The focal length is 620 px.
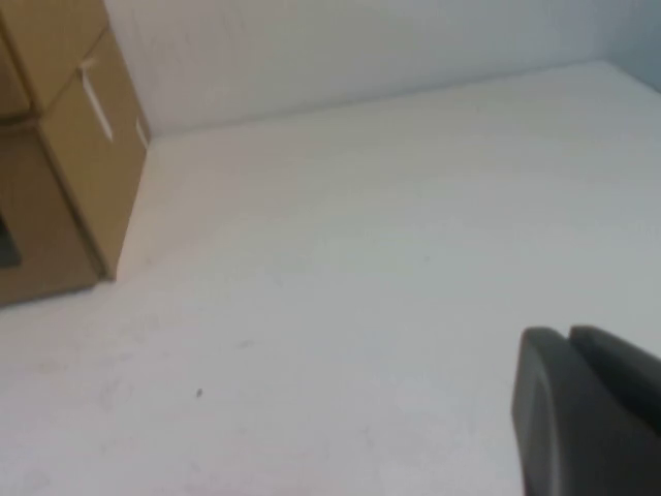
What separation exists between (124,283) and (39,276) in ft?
0.20

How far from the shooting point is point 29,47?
408mm

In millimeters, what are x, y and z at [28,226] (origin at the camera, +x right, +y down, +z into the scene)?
(-209, -20, 447)

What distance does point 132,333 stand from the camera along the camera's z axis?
42.1cm

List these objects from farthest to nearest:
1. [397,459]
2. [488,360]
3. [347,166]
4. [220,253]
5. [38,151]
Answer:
[347,166] → [220,253] → [38,151] → [488,360] → [397,459]

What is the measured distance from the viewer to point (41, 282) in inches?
18.57

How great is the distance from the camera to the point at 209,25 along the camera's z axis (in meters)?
0.68

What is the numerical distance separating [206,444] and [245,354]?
2.77 inches

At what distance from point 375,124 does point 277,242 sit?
0.817ft

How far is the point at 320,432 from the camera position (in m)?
0.32

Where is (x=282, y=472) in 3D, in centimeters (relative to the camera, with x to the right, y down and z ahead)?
(-1.9, 10.4, 29.9)

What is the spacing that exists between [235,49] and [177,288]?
0.35 metres

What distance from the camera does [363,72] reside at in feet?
2.38

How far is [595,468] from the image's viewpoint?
4.7 cm

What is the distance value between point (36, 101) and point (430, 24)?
451 mm

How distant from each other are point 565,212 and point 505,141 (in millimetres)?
146

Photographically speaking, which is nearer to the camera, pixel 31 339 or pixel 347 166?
pixel 31 339

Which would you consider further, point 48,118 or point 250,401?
point 48,118

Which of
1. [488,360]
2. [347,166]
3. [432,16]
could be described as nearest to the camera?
[488,360]

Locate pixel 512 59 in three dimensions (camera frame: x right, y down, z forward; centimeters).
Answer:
(22.0, -22.6, 72.7)

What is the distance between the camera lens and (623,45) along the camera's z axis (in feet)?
2.38

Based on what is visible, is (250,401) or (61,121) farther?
(61,121)

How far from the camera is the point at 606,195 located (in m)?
0.47
